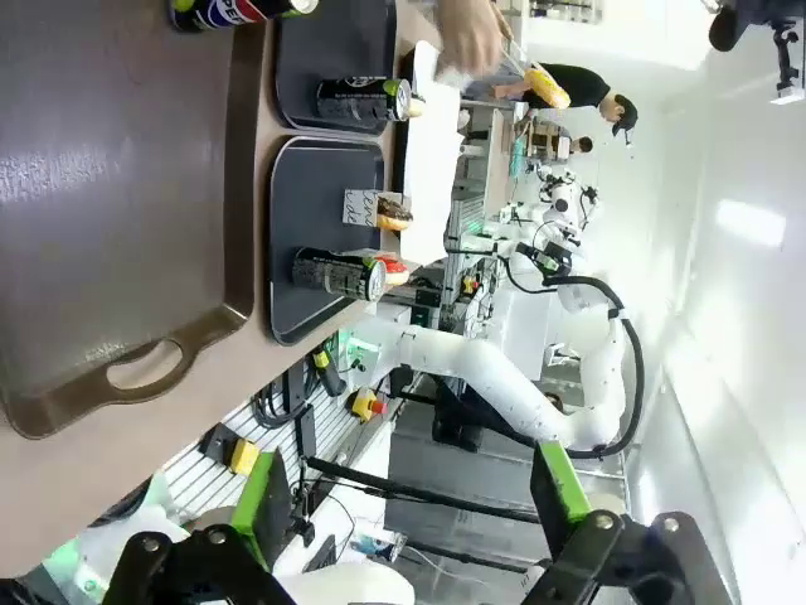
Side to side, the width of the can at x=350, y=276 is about 5.3 centimeters.
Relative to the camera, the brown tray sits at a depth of 26.9 centimeters.
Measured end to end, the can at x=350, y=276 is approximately 11.6 centimeters.
